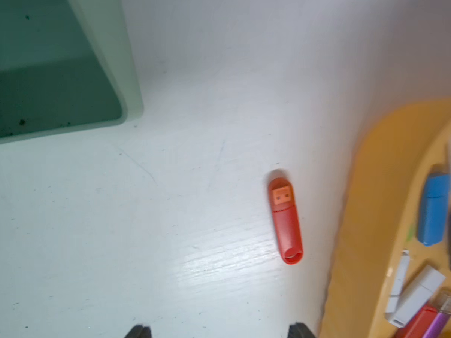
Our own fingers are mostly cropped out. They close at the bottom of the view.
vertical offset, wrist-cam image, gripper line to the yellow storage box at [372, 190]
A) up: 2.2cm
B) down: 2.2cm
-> A)
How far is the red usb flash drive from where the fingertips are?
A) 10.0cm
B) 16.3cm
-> A)
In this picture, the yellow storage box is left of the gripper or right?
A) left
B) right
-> B)
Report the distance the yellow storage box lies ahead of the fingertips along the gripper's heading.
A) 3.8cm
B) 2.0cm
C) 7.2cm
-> C)
